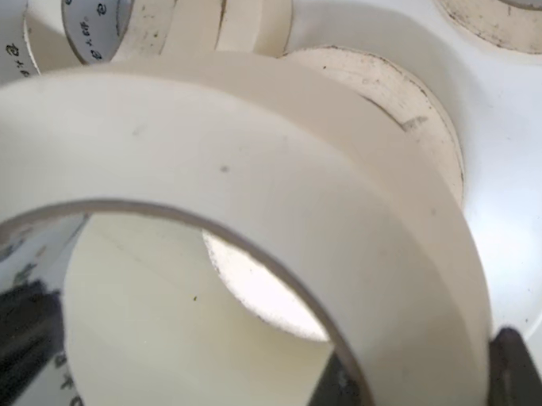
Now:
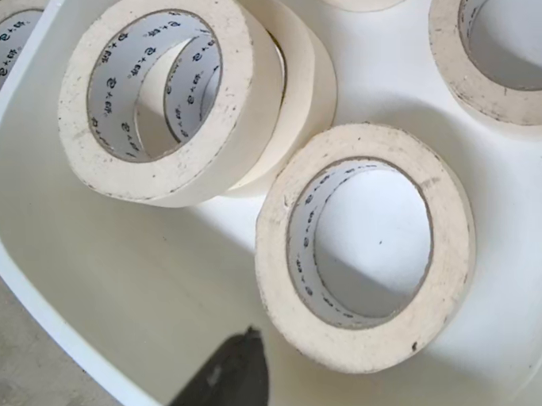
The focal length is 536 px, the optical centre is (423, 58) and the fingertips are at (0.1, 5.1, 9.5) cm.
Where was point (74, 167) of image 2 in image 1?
out of view
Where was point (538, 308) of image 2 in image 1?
[538, 256]
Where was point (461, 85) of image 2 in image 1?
[453, 1]
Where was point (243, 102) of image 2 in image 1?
[167, 26]
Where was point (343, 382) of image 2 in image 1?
[306, 350]
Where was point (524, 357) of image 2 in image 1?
[519, 310]
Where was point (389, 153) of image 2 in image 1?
[362, 86]
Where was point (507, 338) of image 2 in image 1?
[500, 291]
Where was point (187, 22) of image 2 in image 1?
out of view
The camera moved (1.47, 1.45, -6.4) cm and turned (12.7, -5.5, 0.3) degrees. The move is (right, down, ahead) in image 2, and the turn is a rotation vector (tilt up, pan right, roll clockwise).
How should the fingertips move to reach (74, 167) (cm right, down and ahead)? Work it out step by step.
Same point in image 1: out of view, so can't triangulate
Depth by eye ≈ 28.2 cm
Right of the camera ≈ -18.4 cm
Down from the camera ≈ 5.4 cm
From the fingertips = (right, down, depth) - fingertips = (-18.4, 5.4, 28.2) - (0.1, 5.1, 9.5) = (-18.5, 0.3, 18.7) cm
Between the fingers? no
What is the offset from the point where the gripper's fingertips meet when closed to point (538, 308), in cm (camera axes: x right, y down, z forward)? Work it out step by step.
Same point in image 1: (538, 256)
Lens distortion: small
Without the rotation = (538, 256) rotated by (-12.7, 5.5, -0.3) degrees = (612, 413)
Disparity in y = 413 - 308 = 105 px
Pixels from centre = 413 - 58 = 355 px
Depth = (focal length × move down - pixels from centre × move ahead) / disparity = (536 × 1.45 - 355 × (-6.4)) / 105 = (777.2 - (-2272)) / 105 = 3049.2 / 105 = 29.0 cm
Right of the camera ≈ 6.2 cm
Down from the camera ≈ 12.7 cm
From the fingertips = (right, down, depth) - fingertips = (6.2, 12.7, 29.0) - (0.1, 5.1, 9.5) = (6.1, 7.6, 19.5) cm
Between the fingers? no
